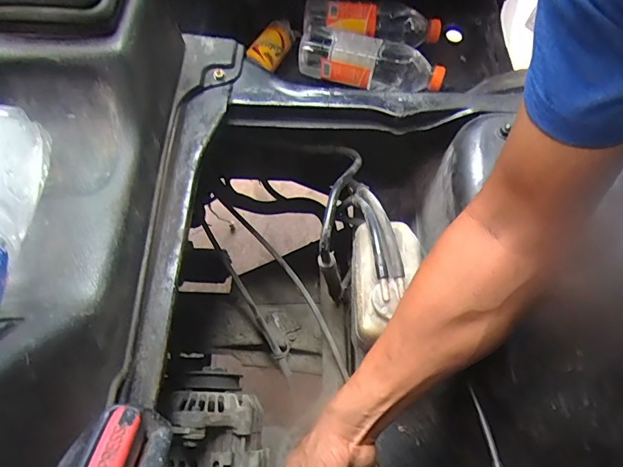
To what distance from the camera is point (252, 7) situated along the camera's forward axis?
81.1 cm

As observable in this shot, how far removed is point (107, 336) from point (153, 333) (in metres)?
0.046

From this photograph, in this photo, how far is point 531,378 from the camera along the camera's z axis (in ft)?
1.406

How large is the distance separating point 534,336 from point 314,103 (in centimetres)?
32.4

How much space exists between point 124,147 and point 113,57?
0.072 meters

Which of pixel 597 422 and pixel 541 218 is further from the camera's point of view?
pixel 597 422

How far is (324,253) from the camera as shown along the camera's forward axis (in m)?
0.471

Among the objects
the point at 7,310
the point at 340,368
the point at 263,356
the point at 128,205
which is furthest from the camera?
the point at 263,356

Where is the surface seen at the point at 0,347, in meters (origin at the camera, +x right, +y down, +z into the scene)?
(-0.173, 0.063, 0.246)

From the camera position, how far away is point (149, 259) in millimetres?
383

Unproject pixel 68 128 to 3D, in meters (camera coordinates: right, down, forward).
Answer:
(-0.211, -0.092, 0.384)

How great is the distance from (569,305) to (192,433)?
36.6cm

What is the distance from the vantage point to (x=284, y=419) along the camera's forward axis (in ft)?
3.338

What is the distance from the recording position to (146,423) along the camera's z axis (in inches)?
7.30

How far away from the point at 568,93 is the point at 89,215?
34.6cm

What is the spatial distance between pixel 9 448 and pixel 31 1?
1.034 ft

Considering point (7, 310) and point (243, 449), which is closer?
point (7, 310)

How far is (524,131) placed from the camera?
0.303 meters

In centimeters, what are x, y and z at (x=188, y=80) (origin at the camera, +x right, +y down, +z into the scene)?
(-13.0, -16.1, 46.5)

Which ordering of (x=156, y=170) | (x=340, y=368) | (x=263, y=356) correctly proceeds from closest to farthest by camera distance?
(x=156, y=170) → (x=340, y=368) → (x=263, y=356)

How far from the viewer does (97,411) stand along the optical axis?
1.024 ft

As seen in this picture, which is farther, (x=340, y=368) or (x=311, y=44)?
(x=311, y=44)

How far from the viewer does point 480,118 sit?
47.8 cm
